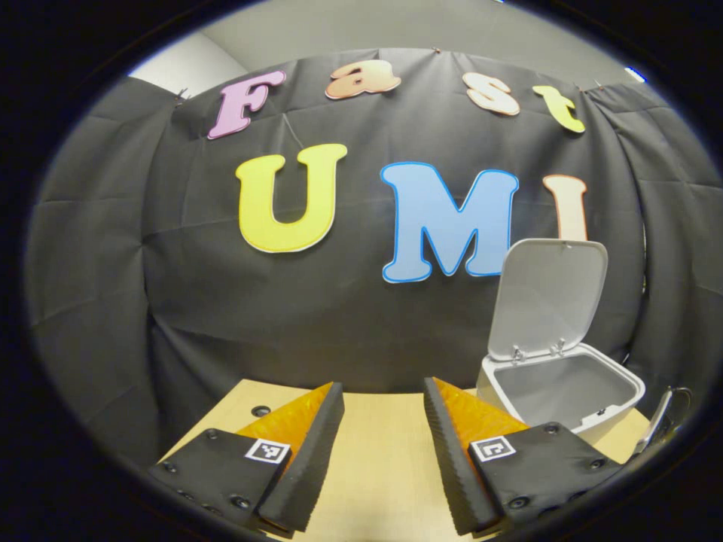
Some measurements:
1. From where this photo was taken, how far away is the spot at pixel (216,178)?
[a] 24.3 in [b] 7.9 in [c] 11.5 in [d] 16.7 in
a
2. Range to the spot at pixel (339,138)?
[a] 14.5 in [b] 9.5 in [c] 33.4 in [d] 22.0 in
d
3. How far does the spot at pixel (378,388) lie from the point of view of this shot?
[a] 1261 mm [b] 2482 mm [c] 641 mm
c
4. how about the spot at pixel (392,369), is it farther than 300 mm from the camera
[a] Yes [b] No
a
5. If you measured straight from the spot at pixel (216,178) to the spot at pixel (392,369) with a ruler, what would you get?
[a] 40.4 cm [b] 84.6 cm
b
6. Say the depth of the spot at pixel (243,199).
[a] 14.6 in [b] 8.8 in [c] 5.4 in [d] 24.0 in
d
